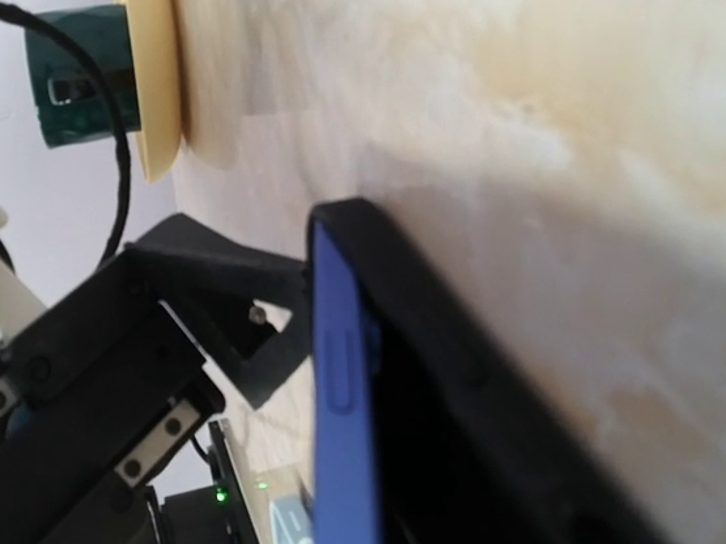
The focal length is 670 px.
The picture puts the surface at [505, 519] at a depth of 83 mm.
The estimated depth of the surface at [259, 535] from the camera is 507 mm.
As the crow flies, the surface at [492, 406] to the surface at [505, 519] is 15 mm.
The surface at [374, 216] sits 127 mm from the camera.
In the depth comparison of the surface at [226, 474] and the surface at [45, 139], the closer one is the surface at [45, 139].
